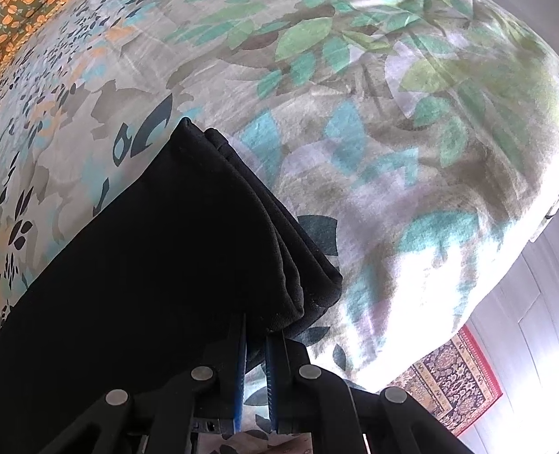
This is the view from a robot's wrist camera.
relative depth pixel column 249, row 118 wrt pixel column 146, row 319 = 0.03 m
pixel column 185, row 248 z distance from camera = 0.15 m
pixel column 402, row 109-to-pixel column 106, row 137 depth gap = 0.05 m
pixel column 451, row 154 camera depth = 0.14 m
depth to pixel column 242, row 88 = 0.19 m
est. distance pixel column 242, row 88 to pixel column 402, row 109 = 0.11 m
